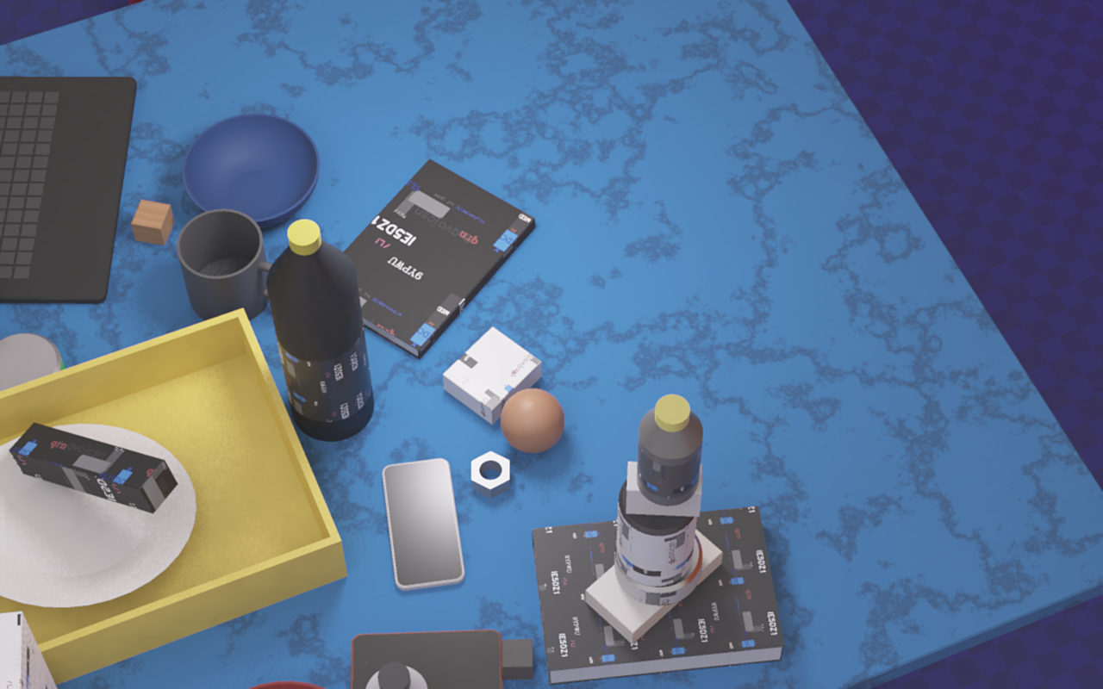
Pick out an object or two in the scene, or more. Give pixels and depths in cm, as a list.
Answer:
- block [517, 659]: 218.0 cm
- book [432, 255]: 245.9 cm

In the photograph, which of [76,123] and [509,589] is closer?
[509,589]

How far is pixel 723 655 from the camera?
218.8 centimetres

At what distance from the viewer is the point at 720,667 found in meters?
2.206

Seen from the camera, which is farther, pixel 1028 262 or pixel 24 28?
pixel 24 28

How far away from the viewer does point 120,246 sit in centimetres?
249.1

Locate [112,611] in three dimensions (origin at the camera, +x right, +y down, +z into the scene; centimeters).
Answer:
(-43.8, 26.6, 224.1)

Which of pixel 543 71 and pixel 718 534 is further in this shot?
pixel 543 71

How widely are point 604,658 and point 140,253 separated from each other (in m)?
0.718

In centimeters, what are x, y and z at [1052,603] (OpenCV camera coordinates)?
(50.0, 25.8, 224.3)

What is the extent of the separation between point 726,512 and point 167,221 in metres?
0.709

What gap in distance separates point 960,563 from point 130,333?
91.2 cm

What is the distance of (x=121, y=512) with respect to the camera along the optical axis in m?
2.282

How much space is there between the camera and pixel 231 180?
2.535m

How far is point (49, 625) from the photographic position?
7.326 ft

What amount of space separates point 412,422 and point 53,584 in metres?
0.407

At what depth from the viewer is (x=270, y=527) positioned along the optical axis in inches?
90.24

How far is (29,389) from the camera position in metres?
2.303
